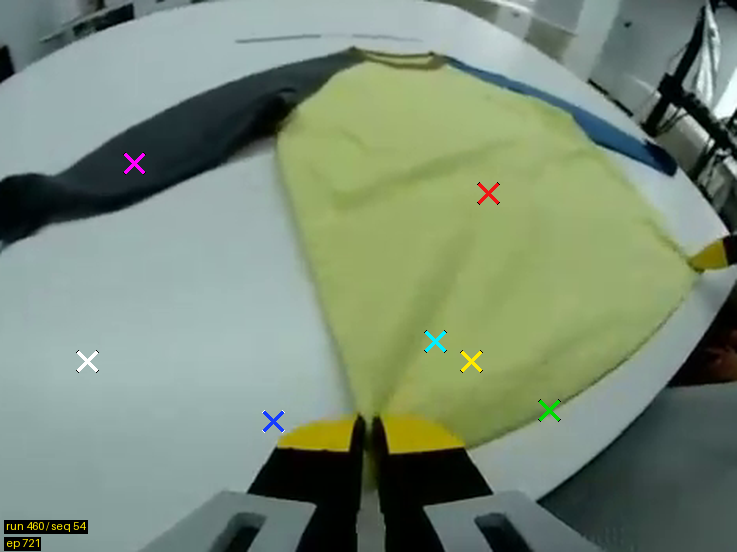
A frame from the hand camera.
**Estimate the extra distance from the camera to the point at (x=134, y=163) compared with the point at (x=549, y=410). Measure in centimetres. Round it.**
6

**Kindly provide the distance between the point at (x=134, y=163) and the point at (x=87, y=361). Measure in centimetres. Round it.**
15

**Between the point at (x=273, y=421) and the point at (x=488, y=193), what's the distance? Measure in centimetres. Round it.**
19

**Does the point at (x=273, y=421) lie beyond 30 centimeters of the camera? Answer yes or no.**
no

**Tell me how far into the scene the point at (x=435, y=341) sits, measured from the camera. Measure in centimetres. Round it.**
15

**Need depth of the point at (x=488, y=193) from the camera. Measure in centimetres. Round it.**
22

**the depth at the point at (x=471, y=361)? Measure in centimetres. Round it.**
14

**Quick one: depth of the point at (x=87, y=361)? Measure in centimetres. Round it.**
11

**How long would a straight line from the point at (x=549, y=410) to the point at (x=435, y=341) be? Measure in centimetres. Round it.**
7

